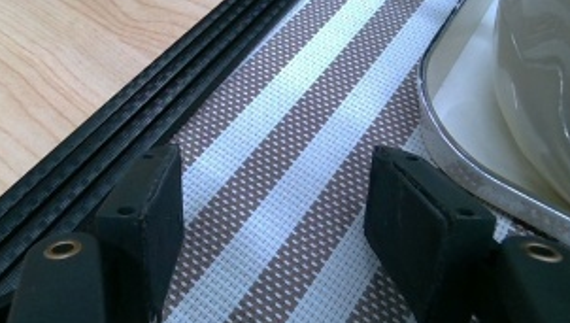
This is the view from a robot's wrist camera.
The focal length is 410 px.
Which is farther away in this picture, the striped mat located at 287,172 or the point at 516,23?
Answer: striped mat located at 287,172
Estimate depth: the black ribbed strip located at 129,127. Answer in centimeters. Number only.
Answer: 11.7
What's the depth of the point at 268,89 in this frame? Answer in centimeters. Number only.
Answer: 13.2
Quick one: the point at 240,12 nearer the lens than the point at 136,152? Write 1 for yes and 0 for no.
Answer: 0
